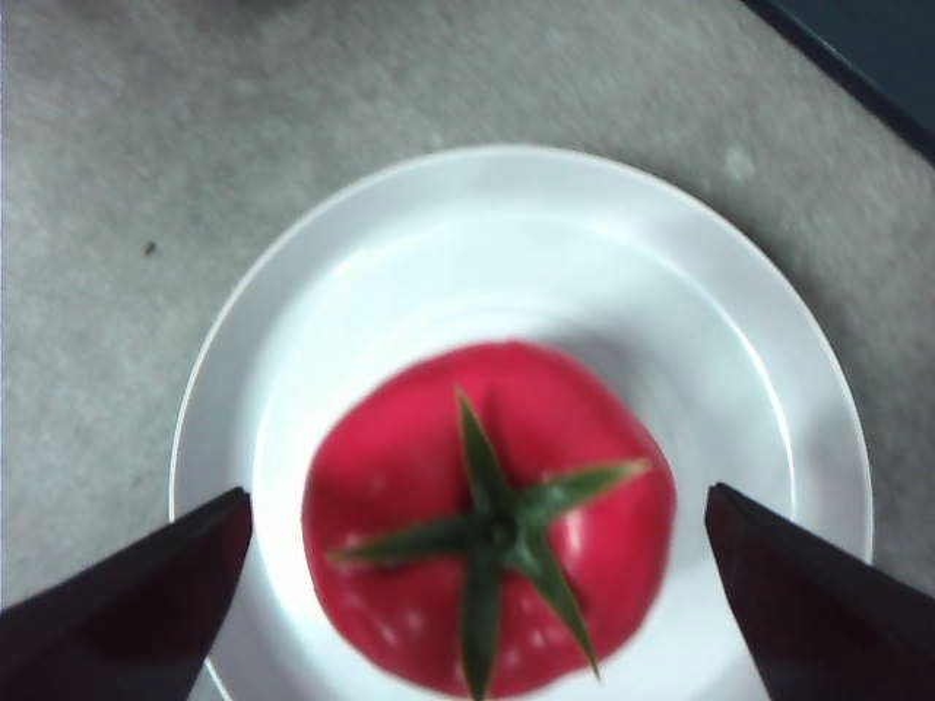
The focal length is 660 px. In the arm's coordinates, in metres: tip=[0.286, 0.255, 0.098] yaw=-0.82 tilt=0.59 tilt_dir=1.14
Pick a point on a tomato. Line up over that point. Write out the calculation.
Tomato: at (490, 577)
Spot straight below the gripper: (487, 505)
Gap right in the image ≈ 0.000 m
Gap up in the image ≈ -0.013 m
Image right, in the arm's axes = (cos(yaw), sin(yaw)) = (cos(-0.82), sin(-0.82)) = (0.682, -0.731)
Image up, in the arm's axes = (-sin(yaw), cos(yaw)) = (0.731, 0.682)
Move = gap right × image right + gap up × image up = 0.000 × (0.682, -0.731) + (-0.013) × (0.731, 0.682) = (-0.010, -0.009) m
Target = tip + move = (0.286, 0.255) + (-0.010, -0.009) = (0.276, 0.246) m
Length of the move = √((-0.010)² + (-0.009)²) = 0.013 m
Lined up before moving (within 0.02 m)? 0.013 < 0.02, so yes
